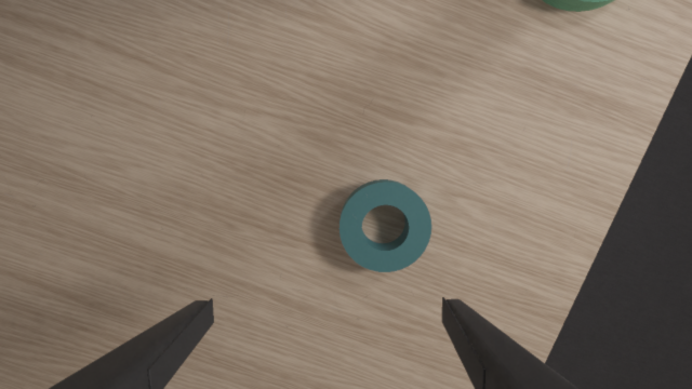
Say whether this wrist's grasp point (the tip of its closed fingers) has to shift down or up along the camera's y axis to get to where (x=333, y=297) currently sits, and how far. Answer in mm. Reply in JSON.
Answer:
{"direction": "down", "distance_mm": 36}

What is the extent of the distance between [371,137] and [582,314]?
1.292 meters

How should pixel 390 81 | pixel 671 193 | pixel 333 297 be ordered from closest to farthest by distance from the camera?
pixel 390 81 < pixel 333 297 < pixel 671 193

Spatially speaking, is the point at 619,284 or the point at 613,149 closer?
the point at 613,149

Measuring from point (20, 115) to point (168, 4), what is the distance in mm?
132

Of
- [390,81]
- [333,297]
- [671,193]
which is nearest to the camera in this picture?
[390,81]

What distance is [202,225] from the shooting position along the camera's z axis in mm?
269

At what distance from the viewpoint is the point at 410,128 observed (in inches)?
10.15

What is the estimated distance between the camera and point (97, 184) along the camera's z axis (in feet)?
0.873

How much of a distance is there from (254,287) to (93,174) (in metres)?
0.142

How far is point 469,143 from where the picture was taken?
259mm

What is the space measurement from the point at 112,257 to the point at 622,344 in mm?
1514

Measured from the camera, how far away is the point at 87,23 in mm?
251

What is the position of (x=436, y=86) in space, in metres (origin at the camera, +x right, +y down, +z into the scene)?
(0.062, -0.074, 0.254)

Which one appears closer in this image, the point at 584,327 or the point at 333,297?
the point at 333,297

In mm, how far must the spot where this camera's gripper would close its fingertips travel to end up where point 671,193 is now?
1446

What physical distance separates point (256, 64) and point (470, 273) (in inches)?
8.47

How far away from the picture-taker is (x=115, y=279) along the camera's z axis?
0.276 meters

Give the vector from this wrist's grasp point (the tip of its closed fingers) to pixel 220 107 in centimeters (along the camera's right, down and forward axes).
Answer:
(-8.1, -10.3, 12.5)

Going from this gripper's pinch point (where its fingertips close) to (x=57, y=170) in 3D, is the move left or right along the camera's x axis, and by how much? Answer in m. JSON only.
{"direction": "left", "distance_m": 0.201}

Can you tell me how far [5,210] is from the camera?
0.270m

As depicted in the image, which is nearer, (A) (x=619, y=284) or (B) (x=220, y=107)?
(B) (x=220, y=107)

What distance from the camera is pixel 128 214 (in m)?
0.269

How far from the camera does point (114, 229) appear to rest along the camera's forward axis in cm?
27.1

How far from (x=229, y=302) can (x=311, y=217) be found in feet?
0.297

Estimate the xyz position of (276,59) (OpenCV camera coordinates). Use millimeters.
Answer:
(-48, -93, 253)

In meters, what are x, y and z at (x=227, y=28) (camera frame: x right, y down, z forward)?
(-0.081, -0.113, 0.250)
